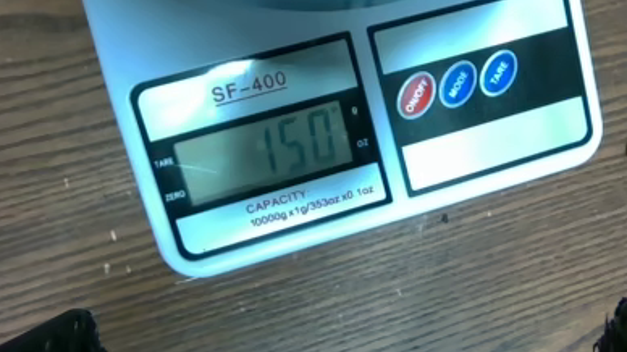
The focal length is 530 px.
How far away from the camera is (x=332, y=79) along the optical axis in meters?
0.16

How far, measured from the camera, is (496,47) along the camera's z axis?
0.538 feet

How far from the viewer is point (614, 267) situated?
188 millimetres

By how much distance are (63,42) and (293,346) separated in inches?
4.98

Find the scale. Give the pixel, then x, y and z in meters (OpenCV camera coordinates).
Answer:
(490,147), at (0.058, -0.009, 0.169)

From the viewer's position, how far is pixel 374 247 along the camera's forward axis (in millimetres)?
184

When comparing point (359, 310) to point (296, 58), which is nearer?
point (296, 58)

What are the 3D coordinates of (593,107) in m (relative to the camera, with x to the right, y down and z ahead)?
(0.095, -0.023, 0.169)

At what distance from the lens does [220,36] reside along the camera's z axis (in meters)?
0.16

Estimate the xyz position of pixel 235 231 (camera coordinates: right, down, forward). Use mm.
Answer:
(-24, 17, 167)

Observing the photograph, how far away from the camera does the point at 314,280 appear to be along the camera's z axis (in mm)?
183

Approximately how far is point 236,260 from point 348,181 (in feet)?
0.14

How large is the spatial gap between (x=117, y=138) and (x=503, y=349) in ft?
0.50

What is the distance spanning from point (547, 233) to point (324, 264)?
0.08 m

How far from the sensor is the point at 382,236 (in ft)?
0.60

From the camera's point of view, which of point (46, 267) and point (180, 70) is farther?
point (46, 267)

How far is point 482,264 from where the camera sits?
0.609 feet
